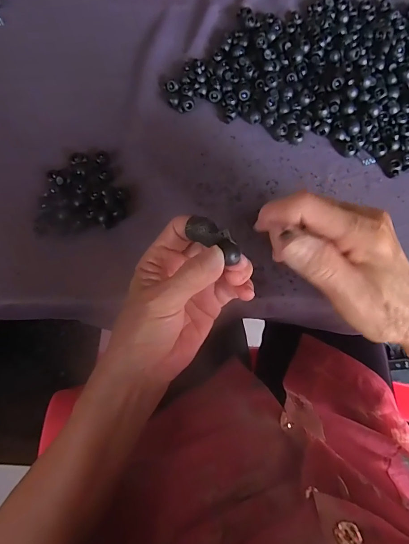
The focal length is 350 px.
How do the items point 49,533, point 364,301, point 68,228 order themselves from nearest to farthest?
point 364,301, point 49,533, point 68,228

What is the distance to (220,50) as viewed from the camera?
1.328 ft

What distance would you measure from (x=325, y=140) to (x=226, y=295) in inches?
8.85

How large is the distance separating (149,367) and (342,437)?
20.3 centimetres

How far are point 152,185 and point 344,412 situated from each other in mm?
328

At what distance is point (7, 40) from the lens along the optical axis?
0.426m

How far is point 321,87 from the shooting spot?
1.259 ft

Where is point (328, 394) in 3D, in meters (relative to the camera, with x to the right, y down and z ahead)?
(0.143, 0.141, 0.404)

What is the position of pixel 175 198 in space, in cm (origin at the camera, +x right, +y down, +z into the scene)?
(-3.0, -7.7, 36.6)

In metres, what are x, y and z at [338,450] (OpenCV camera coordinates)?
(0.121, 0.161, 0.315)

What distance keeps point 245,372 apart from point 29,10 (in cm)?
50.2

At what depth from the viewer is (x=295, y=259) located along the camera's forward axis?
0.655 feet

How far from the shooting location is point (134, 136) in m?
0.382

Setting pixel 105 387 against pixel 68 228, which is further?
pixel 68 228

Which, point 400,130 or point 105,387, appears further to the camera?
point 400,130

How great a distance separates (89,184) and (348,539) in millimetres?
351

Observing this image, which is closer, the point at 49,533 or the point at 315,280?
the point at 315,280

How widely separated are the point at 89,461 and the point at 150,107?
0.342 meters

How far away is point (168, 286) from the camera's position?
9.14 inches

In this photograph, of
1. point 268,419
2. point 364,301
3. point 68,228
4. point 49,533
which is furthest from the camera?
point 68,228

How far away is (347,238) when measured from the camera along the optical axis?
20.1 centimetres

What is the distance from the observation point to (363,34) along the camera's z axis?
1.323 ft

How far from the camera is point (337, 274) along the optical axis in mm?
198
